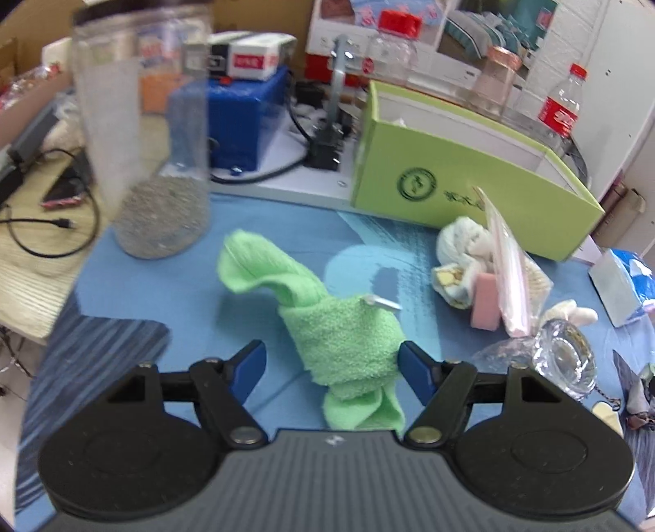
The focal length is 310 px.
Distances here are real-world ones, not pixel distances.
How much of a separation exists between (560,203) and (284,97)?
0.35 m

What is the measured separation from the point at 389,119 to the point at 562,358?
1.074 ft

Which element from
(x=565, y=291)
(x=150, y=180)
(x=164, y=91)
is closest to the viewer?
(x=164, y=91)

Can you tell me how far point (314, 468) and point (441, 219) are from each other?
268mm

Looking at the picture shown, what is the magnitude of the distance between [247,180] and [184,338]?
0.16m

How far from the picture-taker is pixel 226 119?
9.55 inches

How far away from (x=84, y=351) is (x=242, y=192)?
0.657ft

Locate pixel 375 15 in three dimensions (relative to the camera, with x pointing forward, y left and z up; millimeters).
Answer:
(343, -59, 397)

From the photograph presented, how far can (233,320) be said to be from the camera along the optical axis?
199 millimetres

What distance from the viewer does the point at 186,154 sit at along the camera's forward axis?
178 mm

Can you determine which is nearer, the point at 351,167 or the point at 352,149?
the point at 351,167

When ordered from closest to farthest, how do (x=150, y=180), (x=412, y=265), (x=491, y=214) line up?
(x=150, y=180), (x=491, y=214), (x=412, y=265)

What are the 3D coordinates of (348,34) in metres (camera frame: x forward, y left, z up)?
(0.369, -0.017, 0.369)

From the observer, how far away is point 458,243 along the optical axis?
0.792 ft

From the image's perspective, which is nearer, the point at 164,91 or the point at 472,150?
the point at 164,91

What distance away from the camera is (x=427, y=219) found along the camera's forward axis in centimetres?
28.1

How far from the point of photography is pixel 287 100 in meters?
0.35

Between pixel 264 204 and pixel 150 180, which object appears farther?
pixel 264 204

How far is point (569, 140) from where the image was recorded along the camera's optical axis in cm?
36.2

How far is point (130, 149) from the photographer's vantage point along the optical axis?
0.475 feet

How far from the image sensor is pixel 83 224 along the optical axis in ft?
0.74

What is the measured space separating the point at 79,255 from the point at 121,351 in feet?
0.40

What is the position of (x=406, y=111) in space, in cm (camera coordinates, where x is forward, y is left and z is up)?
(33.7, -8.6, 20.2)
